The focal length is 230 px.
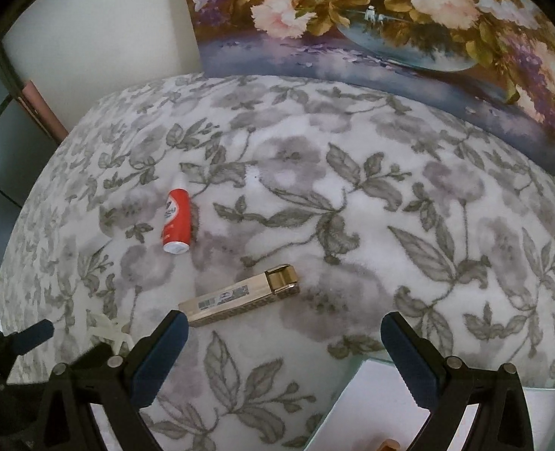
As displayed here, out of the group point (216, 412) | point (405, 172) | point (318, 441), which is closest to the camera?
point (318, 441)

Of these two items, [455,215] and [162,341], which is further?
[455,215]

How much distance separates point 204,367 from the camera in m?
0.14

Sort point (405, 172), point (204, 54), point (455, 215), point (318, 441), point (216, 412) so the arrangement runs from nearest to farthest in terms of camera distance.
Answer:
1. point (318, 441)
2. point (216, 412)
3. point (455, 215)
4. point (405, 172)
5. point (204, 54)

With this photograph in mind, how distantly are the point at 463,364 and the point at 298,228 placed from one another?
0.14 metres

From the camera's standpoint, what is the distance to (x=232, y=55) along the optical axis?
0.28 meters

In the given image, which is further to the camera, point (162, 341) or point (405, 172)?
point (405, 172)

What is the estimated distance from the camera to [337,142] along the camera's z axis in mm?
205

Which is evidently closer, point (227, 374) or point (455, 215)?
point (227, 374)

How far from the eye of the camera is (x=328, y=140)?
208mm

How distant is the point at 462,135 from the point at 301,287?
0.829 feet

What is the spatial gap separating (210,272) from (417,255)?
154 mm

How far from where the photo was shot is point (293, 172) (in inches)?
7.69

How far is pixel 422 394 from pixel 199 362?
0.464 ft

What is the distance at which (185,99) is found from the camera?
1.009 ft

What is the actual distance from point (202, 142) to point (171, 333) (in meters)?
0.21

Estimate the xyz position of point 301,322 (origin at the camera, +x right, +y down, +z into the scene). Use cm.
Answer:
(1.6, 6.3, 14.1)

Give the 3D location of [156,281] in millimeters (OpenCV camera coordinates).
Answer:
(-102, 45, 172)

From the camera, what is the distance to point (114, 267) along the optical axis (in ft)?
0.62

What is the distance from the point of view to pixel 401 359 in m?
0.07

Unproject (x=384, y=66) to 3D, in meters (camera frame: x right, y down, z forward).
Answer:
(0.129, -0.199, 0.214)

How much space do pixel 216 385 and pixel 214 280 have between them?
0.08 metres

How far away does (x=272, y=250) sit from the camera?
166mm
